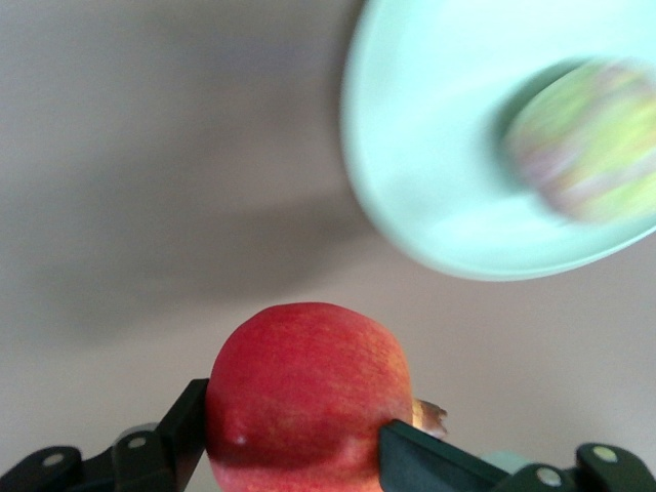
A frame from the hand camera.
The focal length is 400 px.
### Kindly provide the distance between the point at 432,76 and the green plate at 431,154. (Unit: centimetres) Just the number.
4.3

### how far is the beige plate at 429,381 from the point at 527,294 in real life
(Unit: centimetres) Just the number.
no beige plate in this image

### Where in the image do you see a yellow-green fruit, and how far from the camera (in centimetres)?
586,139, 18.1 centimetres

